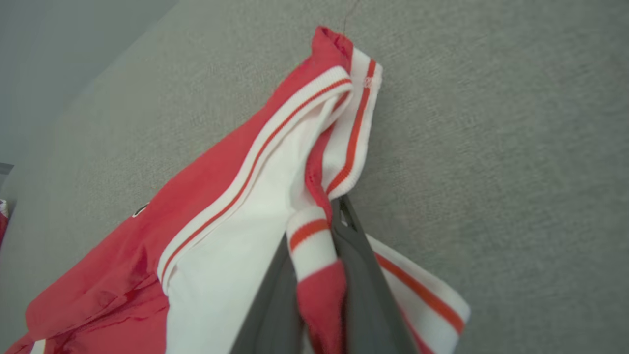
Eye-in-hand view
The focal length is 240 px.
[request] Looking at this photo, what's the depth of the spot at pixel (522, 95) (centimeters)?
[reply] 10.7 cm
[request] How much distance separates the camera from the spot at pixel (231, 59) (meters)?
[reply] 0.180 m
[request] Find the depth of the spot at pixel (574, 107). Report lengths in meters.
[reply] 0.099 m
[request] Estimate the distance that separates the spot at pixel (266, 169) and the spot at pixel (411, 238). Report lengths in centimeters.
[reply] 7.9 cm
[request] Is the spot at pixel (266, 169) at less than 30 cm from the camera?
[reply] Yes
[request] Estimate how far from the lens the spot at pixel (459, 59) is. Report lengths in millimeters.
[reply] 120 mm
